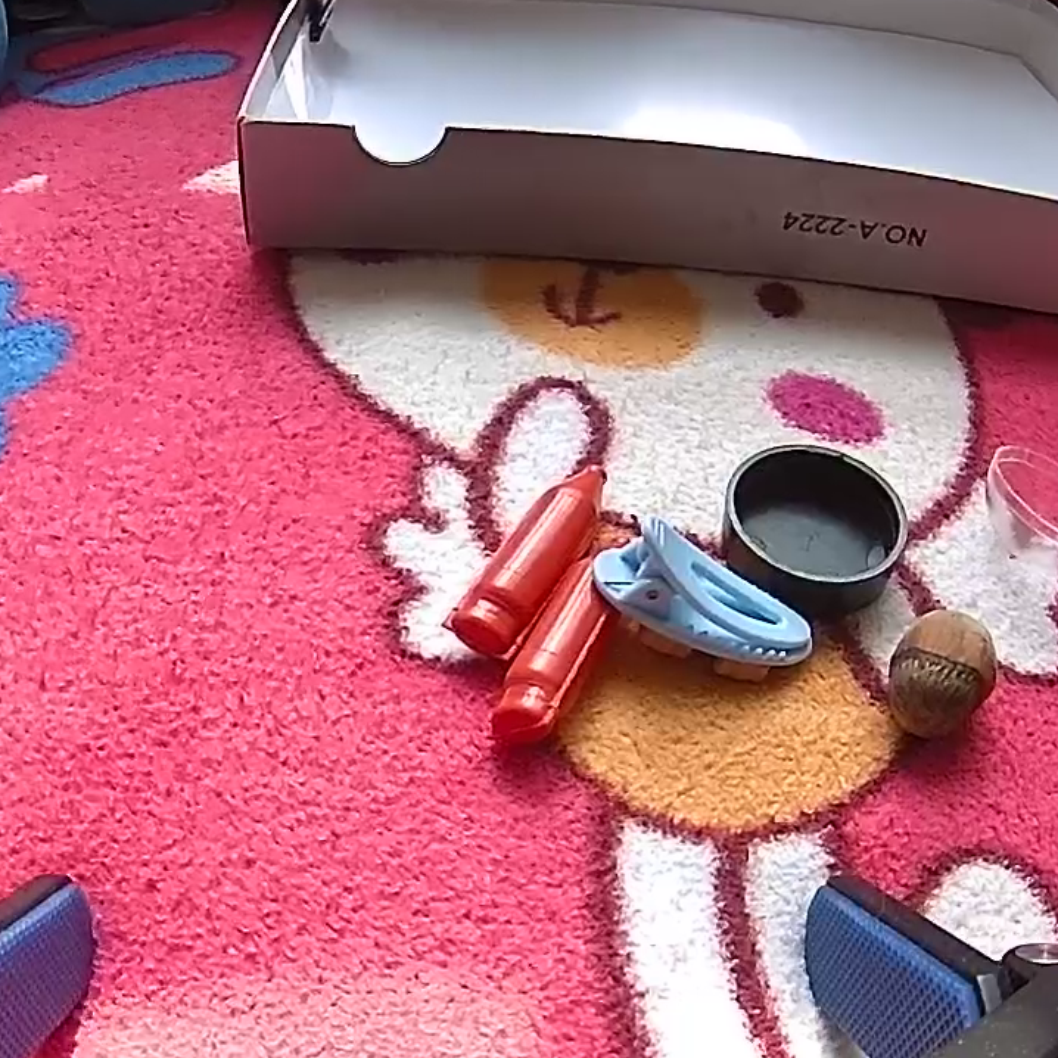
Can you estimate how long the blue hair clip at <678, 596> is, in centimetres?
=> Around 3.4 centimeters.
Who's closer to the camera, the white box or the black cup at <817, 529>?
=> The black cup.
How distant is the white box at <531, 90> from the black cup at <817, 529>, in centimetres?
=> Around 20.6 centimeters.
